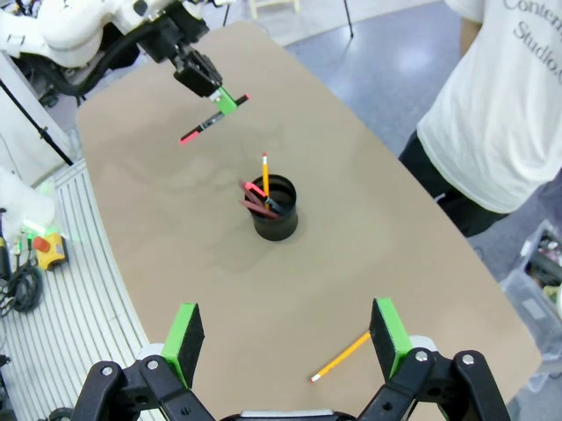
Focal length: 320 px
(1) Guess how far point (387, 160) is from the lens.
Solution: About 0.63 metres
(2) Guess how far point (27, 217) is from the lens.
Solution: About 0.68 metres
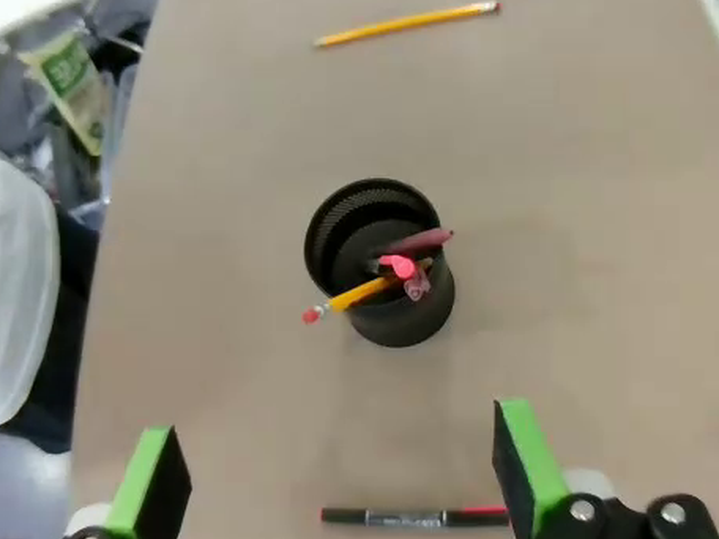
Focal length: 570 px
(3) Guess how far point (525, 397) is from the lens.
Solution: About 0.38 metres
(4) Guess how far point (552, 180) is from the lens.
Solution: About 0.43 metres
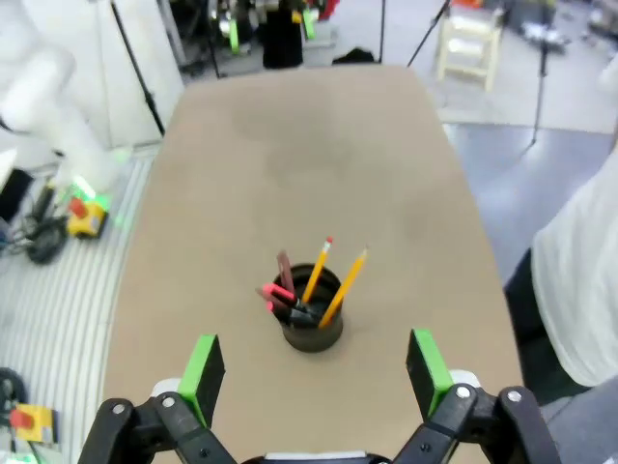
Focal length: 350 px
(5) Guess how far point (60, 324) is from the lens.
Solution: About 0.63 metres
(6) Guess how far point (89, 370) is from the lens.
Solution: About 0.57 metres
